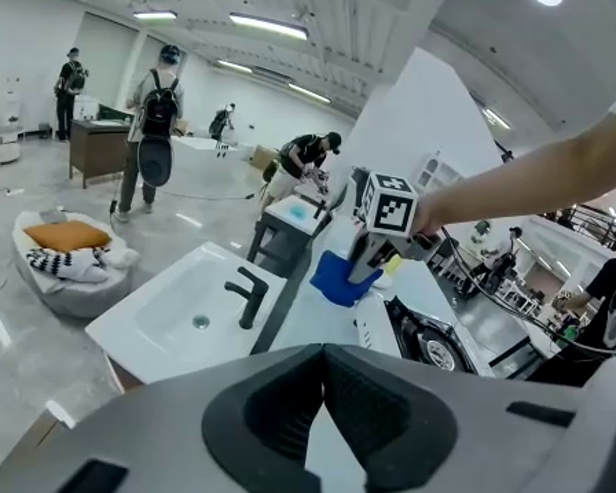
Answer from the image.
From the camera's viewpoint, the closer of the surface at (490, 138) and the surface at (215, 319) is the surface at (215, 319).
A string stretched from the surface at (334, 113) to the sink at (193, 311) would measure 17.9 ft.
The camera's distance to the sink at (193, 311) comes out to 2.3 ft.
From where the picture was taken, the surface at (299, 63) is about 12.2 ft away.
The estimated depth of the surface at (271, 221) from the camera is 5.1 ft.
